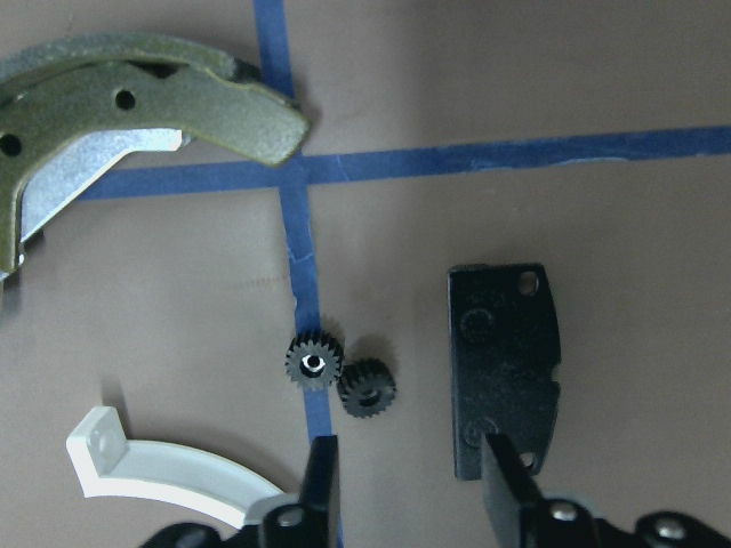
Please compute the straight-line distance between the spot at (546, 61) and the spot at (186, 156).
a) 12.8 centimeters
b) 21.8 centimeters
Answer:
a
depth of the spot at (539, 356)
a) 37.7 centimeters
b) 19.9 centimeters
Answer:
b
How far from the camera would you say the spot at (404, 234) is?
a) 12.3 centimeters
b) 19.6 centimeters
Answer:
b
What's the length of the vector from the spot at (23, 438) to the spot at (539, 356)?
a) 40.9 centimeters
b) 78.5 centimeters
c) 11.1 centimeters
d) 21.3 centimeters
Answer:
d
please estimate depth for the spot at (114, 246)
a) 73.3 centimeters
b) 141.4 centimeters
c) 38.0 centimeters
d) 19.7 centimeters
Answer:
d
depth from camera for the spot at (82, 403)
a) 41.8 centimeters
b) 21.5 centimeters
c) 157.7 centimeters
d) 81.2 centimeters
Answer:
b
